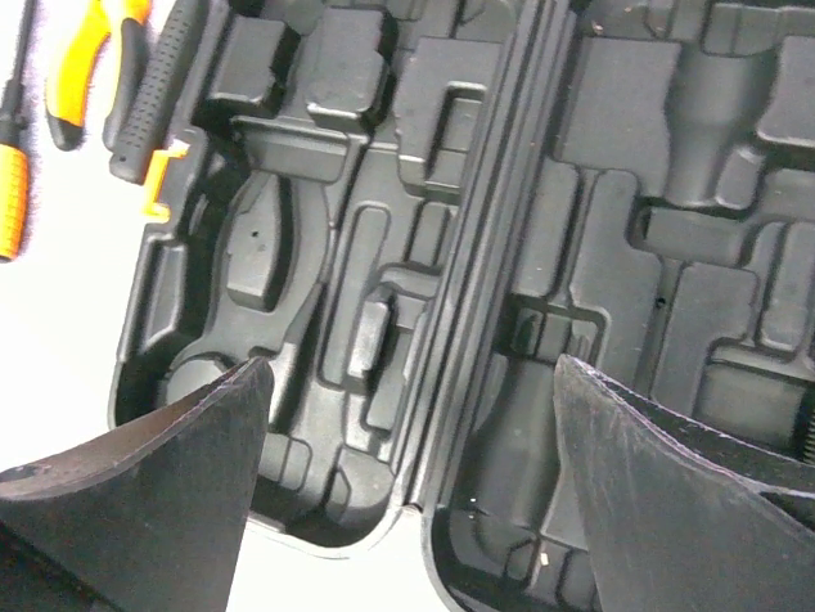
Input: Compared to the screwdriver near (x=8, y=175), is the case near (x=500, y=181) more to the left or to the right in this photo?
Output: right
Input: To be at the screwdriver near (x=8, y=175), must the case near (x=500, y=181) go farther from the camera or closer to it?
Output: farther
